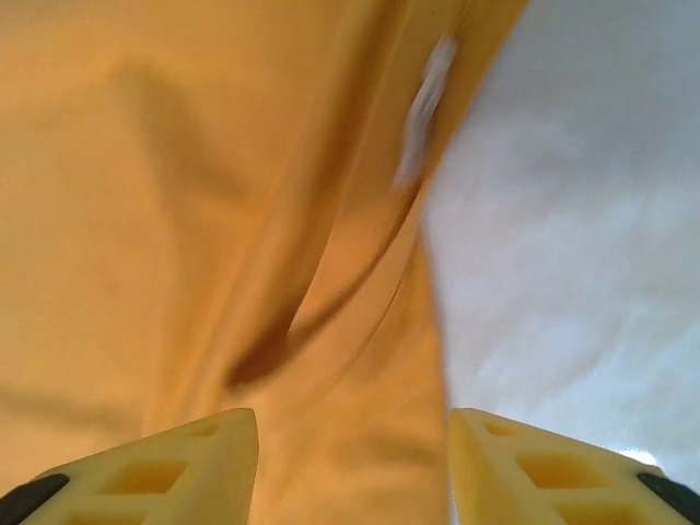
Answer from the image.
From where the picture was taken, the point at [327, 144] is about 0.167 meters away.
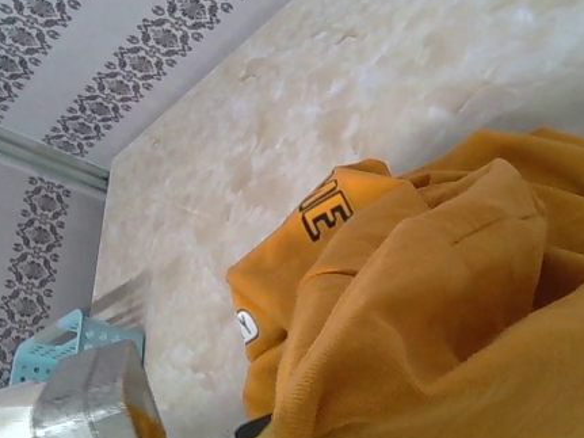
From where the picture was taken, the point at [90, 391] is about 0.133 meters away.
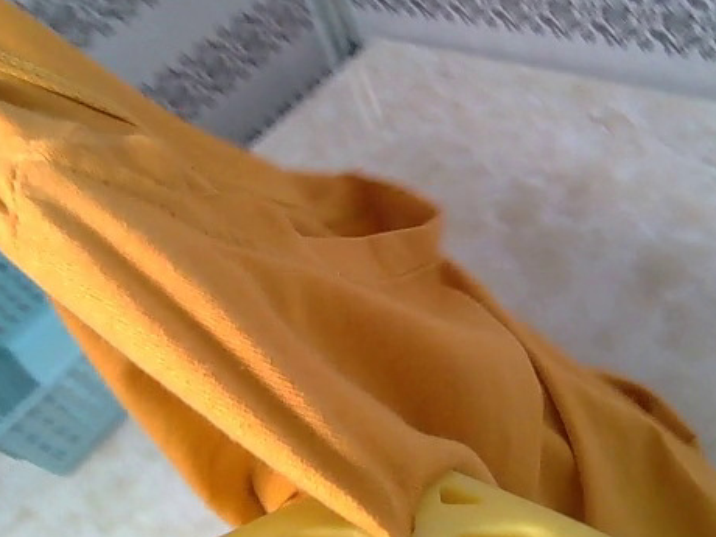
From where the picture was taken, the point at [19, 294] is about 0.623 meters away.
